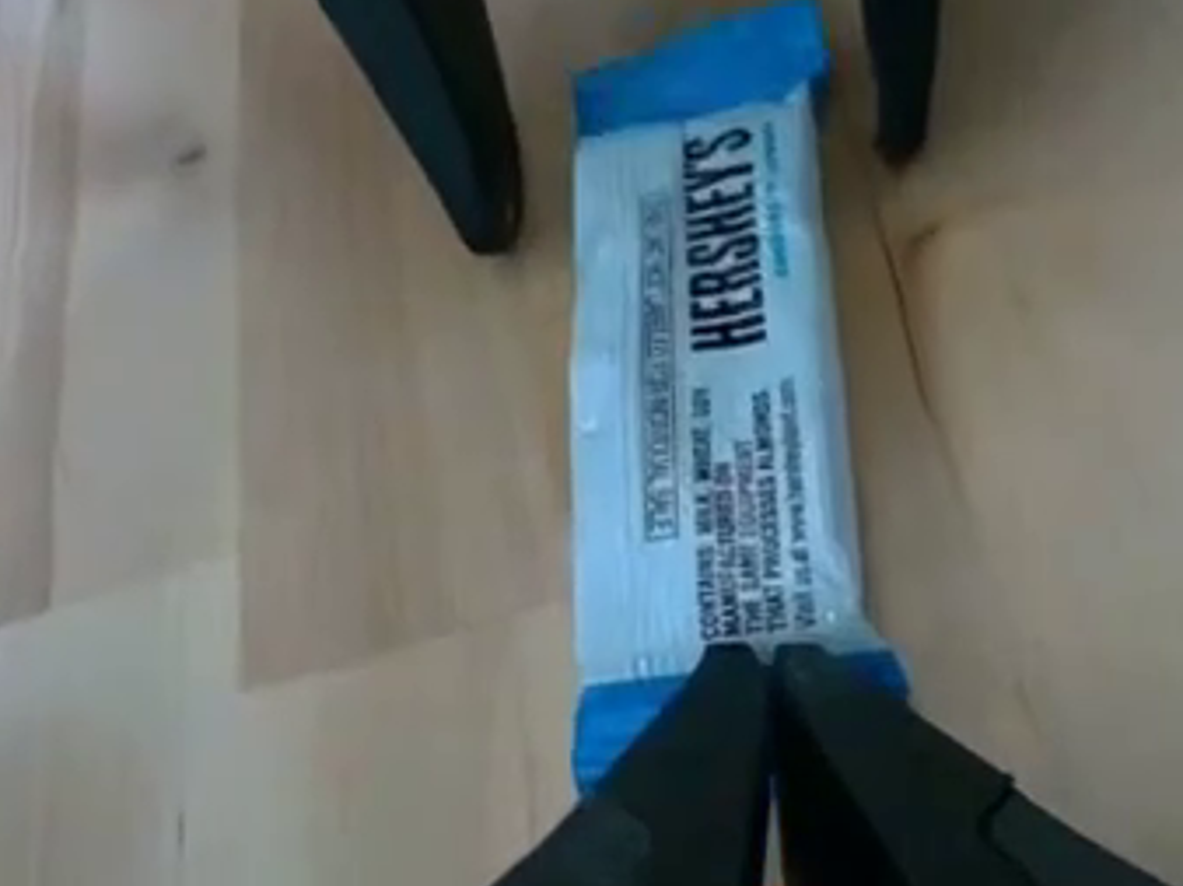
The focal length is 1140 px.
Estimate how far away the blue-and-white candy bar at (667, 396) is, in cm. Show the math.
Physical size ~ 3.0 cm
Edges: (570, 408), (845, 377)
Apparent size = sqrt((845 - 570)**2 + (408 - 377)**2) = 277 px
Depth = focal length * physical size / apparent size = 1140 * 3.0 / 277 = 12.3 cm
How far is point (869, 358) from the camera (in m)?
0.127
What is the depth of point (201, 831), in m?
0.130
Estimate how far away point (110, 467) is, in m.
0.159
